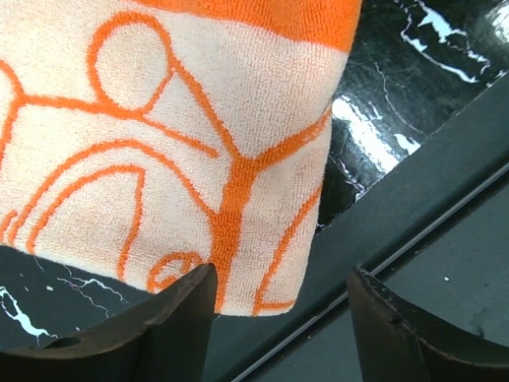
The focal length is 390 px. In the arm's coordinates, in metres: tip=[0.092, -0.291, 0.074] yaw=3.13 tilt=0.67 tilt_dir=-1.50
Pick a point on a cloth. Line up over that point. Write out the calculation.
Cloth: pixel (151, 125)
Where the gripper would land: (287, 255)
Error right in the image ≈ -0.065 m
Error up in the image ≈ 0.060 m
Image right, in the arm's axes = (cos(yaw), sin(yaw)) = (cos(3.13), sin(3.13)) = (-1.000, 0.012)
Image up, in the arm's axes = (-sin(yaw), cos(yaw)) = (-0.012, -1.000)
Move = error right × image right + error up × image up = -0.065 × (-1.000, 0.012) + 0.060 × (-0.012, -1.000) = (0.064, -0.061) m
Goal = tip + move = (0.092, -0.291) + (0.064, -0.061) = (0.156, -0.352) m
Length of the move = √(0.064² + (-0.061)²) = 0.088 m
Lined up before moving (within 0.02 m)? 0.088 ≥ 0.02, so no
